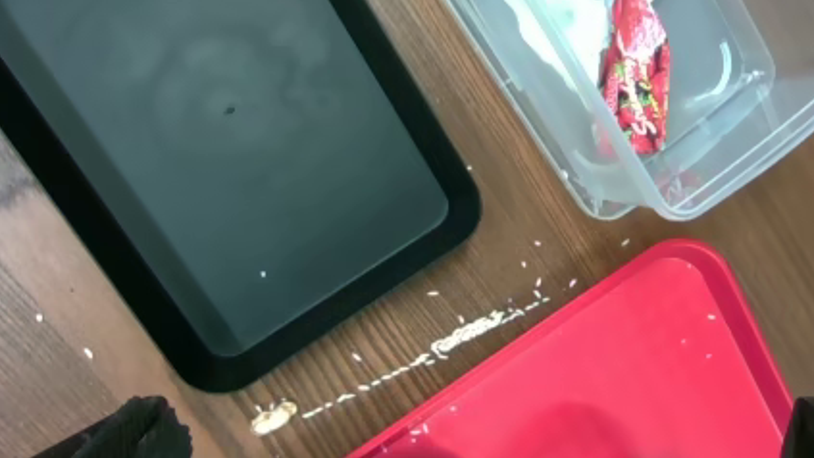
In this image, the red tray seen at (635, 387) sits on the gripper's right.
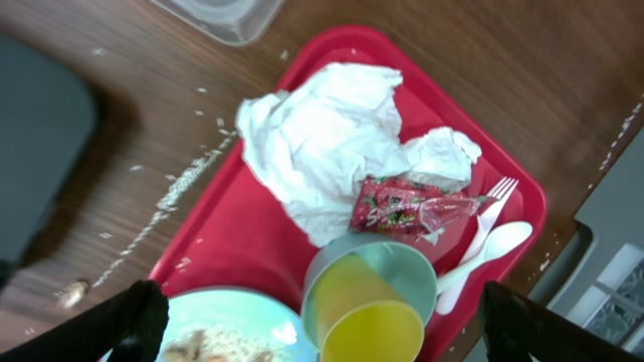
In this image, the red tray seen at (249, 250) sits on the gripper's left.
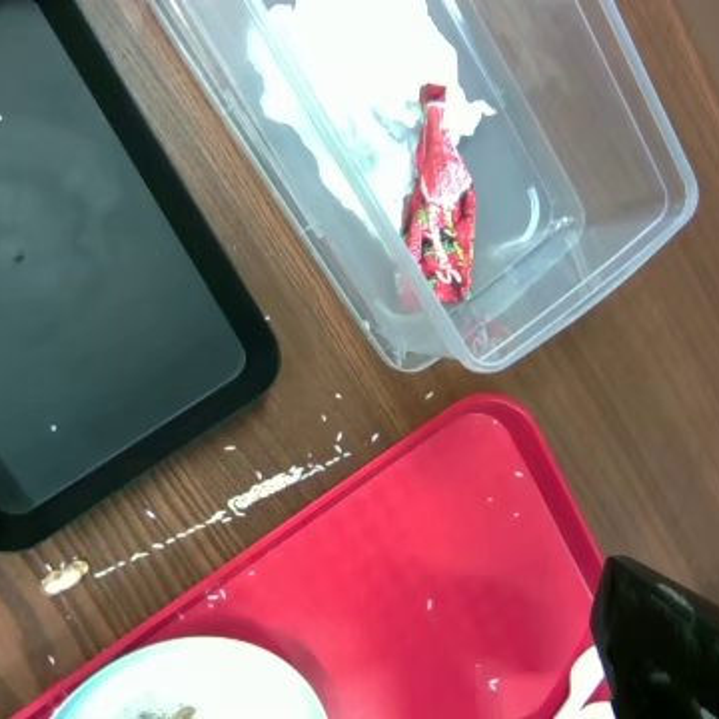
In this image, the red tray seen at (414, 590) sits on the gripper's right.
